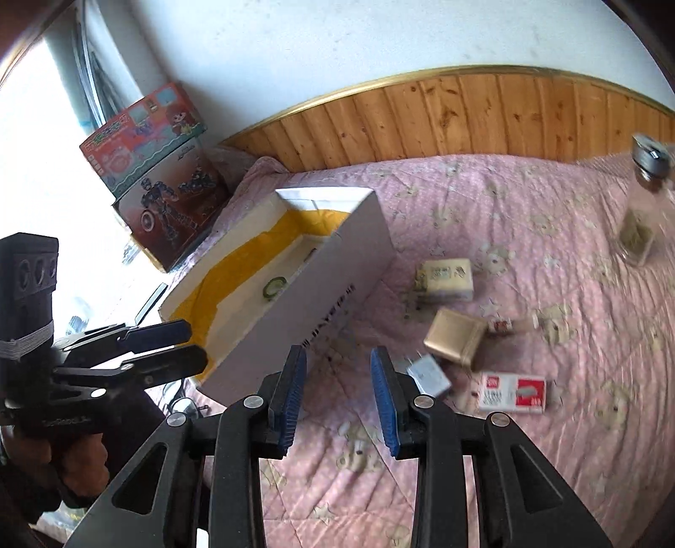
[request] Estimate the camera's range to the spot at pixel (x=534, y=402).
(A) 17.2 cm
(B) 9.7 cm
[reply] A
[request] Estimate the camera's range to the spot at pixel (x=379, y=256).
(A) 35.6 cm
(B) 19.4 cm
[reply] A
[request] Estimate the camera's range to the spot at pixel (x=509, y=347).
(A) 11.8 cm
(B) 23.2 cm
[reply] B
